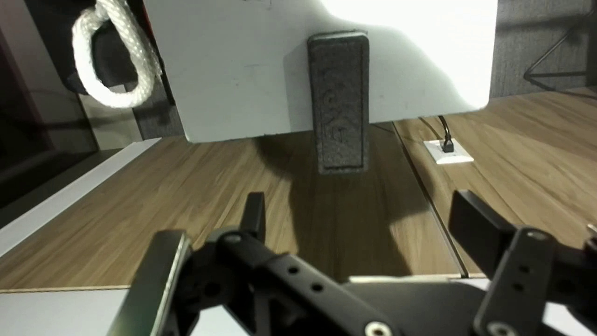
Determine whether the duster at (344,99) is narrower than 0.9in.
no
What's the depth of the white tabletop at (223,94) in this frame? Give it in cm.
approx. 34cm
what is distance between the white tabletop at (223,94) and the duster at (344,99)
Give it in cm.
approx. 12cm
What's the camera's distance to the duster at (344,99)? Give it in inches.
approx. 12in
